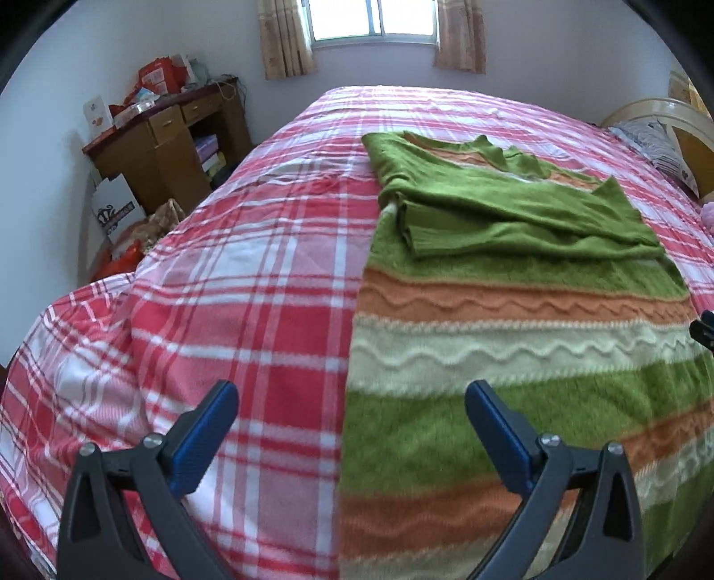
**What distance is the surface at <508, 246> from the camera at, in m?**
The surface at <508, 246> sits about 0.174 meters away.

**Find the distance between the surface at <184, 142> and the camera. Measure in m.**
Maybe 1.103 meters.

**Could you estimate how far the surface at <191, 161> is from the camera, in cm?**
The depth is 120.4 centimeters.

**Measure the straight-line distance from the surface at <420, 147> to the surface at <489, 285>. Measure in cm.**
My estimate is 24.6 centimeters.

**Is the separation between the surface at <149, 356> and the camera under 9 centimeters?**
No

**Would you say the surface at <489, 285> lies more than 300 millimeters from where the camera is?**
No

